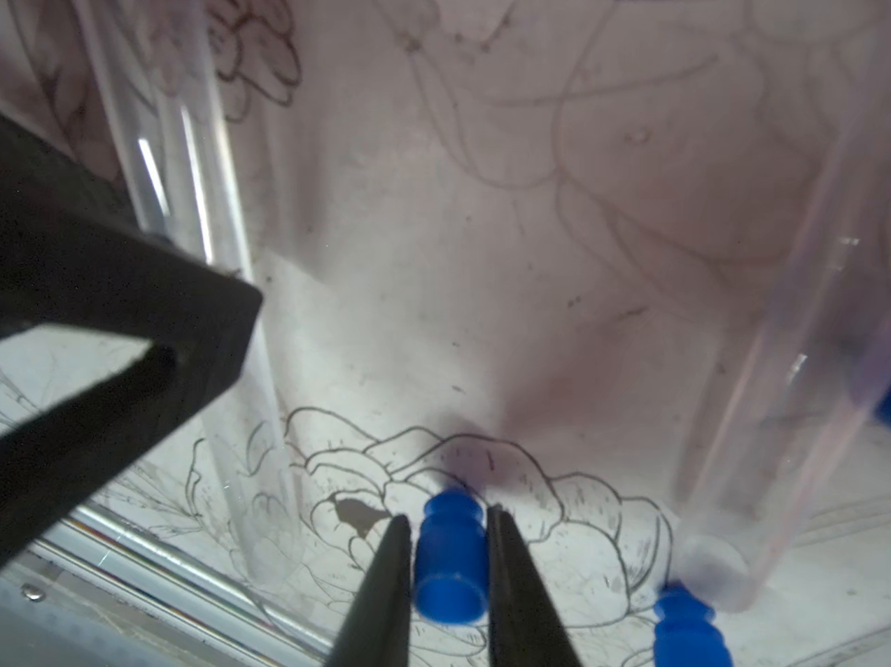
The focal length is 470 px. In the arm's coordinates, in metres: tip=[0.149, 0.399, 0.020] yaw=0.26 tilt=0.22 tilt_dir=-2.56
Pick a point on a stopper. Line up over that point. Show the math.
Stopper: pixel (448, 555)
Where the gripper would land: (452, 543)
Error right in the picture ≈ 0.000 m
Error up in the picture ≈ 0.004 m
Picture right, in the arm's axes = (cos(yaw), sin(yaw)) = (cos(0.26), sin(0.26)) = (0.966, 0.257)
Picture up, in the arm's axes = (-sin(yaw), cos(yaw)) = (-0.257, 0.966)
Move = error right · picture right + error up · picture up = 0.000 · (0.966, 0.257) + 0.004 · (-0.257, 0.966) = (-0.001, 0.004) m
Target = tip + move = (0.149, 0.399) + (-0.001, 0.004) = (0.148, 0.403) m
Distance to move = √((-0.001)² + 0.004²) = 0.004 m
Lined up to begin with (within 0.02 m)? 0.004 < 0.02, so yes
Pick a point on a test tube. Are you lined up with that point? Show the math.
Test tube: pixel (166, 154)
Where the gripper would land: (452, 543)
Error right in the picture ≈ -0.050 m
Error up in the picture ≈ 0.067 m
Picture right, in the arm's axes = (cos(yaw), sin(yaw)) = (cos(0.26), sin(0.26)) = (0.966, 0.257)
Picture up, in the arm's axes = (-sin(yaw), cos(yaw)) = (-0.257, 0.966)
Move = error right · picture right + error up · picture up = -0.050 · (0.966, 0.257) + 0.067 · (-0.257, 0.966) = (-0.066, 0.052) m
Target = tip + move = (0.149, 0.399) + (-0.066, 0.052) = (0.083, 0.451) m
Distance to move = √((-0.066)² + 0.052²) = 0.084 m
Lined up (within 0.02 m)? 0.084 ≥ 0.02, so no
